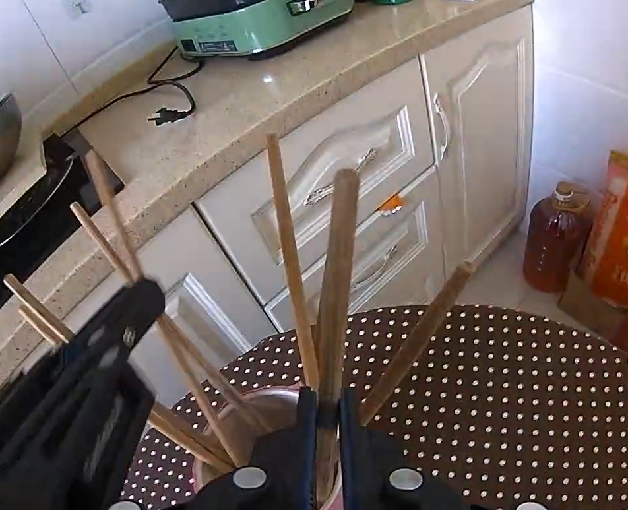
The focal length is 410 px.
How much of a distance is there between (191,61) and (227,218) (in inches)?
17.13

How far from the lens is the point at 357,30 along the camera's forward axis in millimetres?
576

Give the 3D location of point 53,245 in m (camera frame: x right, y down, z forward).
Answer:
(-0.303, -0.020, 0.408)

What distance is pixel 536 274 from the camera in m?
0.994

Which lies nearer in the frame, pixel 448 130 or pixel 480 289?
pixel 448 130

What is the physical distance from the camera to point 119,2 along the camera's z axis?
2.271 feet

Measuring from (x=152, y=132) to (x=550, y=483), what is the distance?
0.588 meters

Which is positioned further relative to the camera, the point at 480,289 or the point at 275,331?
the point at 480,289

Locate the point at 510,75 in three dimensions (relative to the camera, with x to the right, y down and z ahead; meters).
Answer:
(0.399, -0.384, 0.722)

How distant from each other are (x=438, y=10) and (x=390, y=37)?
15.0 cm

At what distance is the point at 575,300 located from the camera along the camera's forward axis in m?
0.889

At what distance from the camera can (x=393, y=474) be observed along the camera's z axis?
0.073 meters

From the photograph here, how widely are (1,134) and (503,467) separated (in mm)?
656

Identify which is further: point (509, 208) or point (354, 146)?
point (509, 208)

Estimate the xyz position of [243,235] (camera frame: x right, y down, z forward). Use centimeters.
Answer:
(-8.8, -2.5, 50.4)

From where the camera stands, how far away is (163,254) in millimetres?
438

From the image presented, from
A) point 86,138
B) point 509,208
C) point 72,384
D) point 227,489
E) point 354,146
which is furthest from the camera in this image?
point 509,208

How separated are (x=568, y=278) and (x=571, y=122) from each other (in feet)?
1.308

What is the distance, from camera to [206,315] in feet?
1.714

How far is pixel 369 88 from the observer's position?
51.8cm

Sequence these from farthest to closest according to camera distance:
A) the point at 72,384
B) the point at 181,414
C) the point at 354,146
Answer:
the point at 354,146
the point at 181,414
the point at 72,384

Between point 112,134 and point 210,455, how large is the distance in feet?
1.878

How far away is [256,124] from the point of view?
437 millimetres
